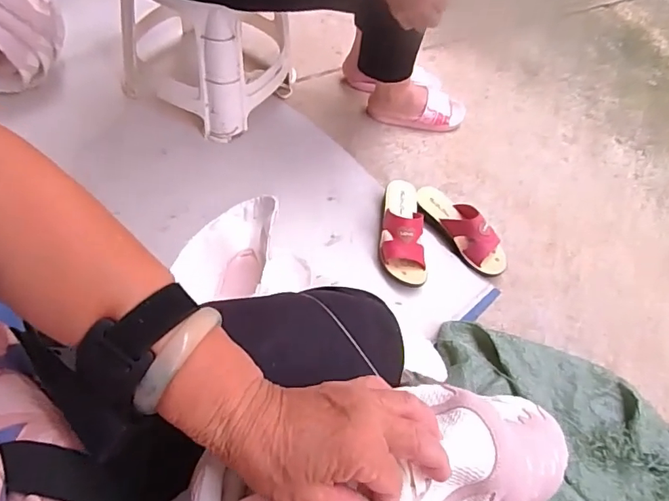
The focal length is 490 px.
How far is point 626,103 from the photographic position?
1.36 metres

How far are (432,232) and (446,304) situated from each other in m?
0.15

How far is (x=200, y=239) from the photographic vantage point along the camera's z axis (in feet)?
2.04

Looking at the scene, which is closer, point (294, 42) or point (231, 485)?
point (231, 485)

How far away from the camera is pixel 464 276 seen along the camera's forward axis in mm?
946

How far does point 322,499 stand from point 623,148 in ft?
4.29

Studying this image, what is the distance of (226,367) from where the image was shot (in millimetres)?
270

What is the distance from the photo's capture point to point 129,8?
0.94 meters

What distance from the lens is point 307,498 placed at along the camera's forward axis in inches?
10.12

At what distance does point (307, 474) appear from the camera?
0.25m

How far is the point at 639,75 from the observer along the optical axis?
1.43m

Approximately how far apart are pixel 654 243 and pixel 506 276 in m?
0.40

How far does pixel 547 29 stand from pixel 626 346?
100.2cm

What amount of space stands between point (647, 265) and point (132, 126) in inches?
44.73

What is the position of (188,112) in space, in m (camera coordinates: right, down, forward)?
(-0.300, -0.283, 1.015)

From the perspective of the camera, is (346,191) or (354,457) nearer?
(354,457)

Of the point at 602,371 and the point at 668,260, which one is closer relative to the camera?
the point at 602,371

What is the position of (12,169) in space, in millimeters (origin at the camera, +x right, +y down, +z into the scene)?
(-161, -40, 247)

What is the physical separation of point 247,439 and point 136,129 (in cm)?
91.5

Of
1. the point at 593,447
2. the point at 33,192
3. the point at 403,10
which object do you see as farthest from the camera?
the point at 593,447

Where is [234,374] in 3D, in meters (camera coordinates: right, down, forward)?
(-0.055, 0.069, 0.271)

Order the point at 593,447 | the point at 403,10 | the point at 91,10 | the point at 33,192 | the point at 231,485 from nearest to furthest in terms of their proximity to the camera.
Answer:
the point at 33,192 → the point at 231,485 → the point at 403,10 → the point at 593,447 → the point at 91,10

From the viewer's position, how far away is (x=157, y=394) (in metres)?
0.25
